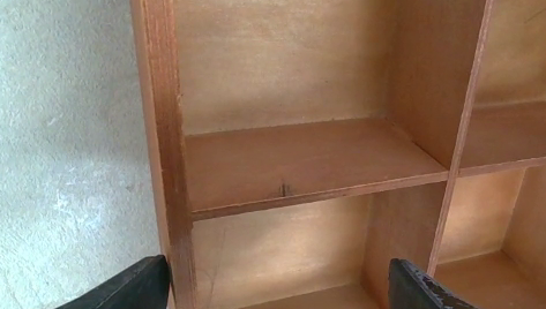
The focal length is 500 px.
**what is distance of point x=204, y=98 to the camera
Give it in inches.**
~6.5 in

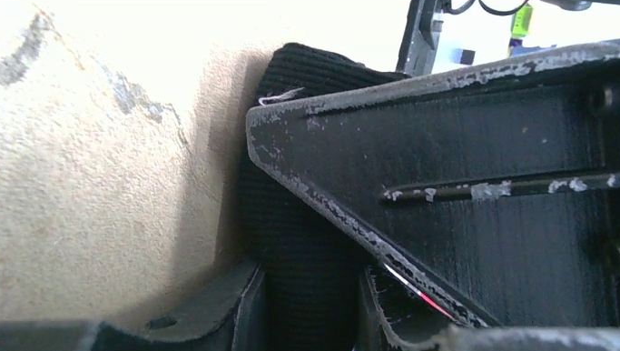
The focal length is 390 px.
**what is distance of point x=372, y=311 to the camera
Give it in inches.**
~3.4 in

